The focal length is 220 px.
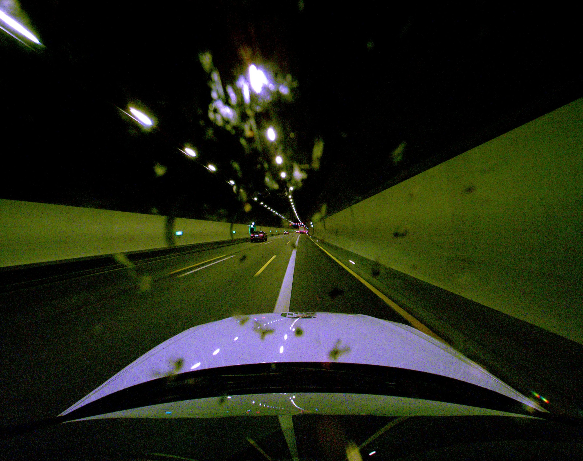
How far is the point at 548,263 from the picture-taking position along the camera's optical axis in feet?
10.4

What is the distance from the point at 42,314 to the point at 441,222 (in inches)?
367

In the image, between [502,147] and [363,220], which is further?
[363,220]

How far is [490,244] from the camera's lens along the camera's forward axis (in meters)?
4.17

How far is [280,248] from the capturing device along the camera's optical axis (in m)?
20.0

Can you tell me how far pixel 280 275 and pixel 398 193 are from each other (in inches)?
201

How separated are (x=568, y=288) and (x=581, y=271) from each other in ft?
0.84

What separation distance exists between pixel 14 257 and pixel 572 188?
18055 mm

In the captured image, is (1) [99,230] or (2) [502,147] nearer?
(2) [502,147]

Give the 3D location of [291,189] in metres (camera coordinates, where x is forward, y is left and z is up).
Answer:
(30.50, 0.58, 5.46)

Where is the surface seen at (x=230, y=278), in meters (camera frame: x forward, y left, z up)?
(7.50, 2.25, -1.66)

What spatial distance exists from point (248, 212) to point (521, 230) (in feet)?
149

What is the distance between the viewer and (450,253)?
17.1 ft

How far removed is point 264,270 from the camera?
29.3 feet

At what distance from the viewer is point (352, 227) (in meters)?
15.2

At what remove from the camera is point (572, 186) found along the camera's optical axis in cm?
293

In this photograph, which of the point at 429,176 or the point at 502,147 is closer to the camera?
the point at 502,147

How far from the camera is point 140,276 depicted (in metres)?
8.40

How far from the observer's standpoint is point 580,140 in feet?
9.15

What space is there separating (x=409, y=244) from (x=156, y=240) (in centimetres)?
2077

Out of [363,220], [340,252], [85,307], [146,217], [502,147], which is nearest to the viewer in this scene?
[502,147]

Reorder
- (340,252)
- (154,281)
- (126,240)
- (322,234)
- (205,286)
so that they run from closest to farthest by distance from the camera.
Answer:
(205,286) → (154,281) → (340,252) → (126,240) → (322,234)

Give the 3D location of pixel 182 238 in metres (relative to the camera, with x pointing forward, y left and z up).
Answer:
(24.44, 12.60, -1.08)
